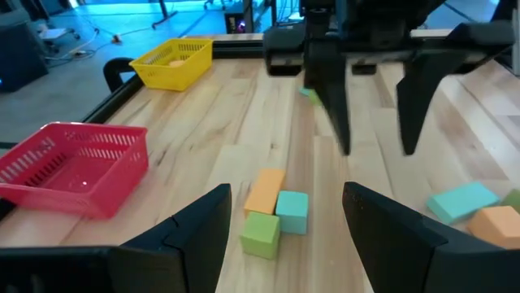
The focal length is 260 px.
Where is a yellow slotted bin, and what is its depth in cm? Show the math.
Position in the image: (161, 76)
Edge pixels: (144, 83), (211, 44)
Size in the image = √((211 - 144)² + (83 - 44)²) = 78 px
Actual size ≈ 16.3 cm
Distance from the camera = focal length · actual size / size in the image = 260 · 16.3 / 78 = 54.3 cm
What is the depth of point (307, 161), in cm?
34.7
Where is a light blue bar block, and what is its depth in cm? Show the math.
Position in the image: (453, 204)
Edge pixels: (433, 212), (492, 192)
Size in the image = √((492 - 433)² + (212 - 192)²) = 62 px
Actual size ≈ 6.4 cm
Distance from the camera = focal length · actual size / size in the image = 260 · 6.4 / 62 = 26.8 cm
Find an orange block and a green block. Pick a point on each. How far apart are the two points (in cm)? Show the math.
Orange block: pixel (261, 203), depth ≈ 26.3 cm
Green block: pixel (261, 233), depth ≈ 23.7 cm
Gap across the image ≈ 2.2 cm
Depth gap = 26.3 - 23.7 = 2.6 cm
Distance = √(gap across the image² + depth gap²) = √(2.2² + 2.6²) = 3.4 cm
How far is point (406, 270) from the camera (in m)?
0.066
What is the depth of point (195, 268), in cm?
6.7
